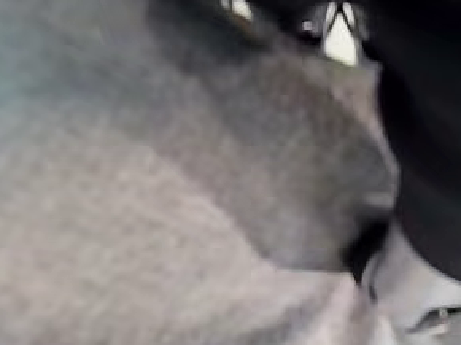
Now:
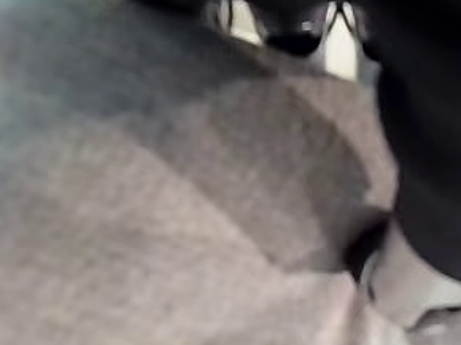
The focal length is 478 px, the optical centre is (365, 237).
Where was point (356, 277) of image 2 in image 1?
moved
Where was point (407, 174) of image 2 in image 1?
on the gripper
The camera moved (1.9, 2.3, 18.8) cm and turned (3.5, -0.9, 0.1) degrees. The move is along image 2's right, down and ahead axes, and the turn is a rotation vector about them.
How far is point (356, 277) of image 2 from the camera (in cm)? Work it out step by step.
In image 1: it moved, so can't triangulate
Estimated depth: about 9.3 cm
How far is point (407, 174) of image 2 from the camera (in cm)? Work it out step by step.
In image 1: it moves with the camera, so can't triangulate
Estimated depth: about 6.5 cm
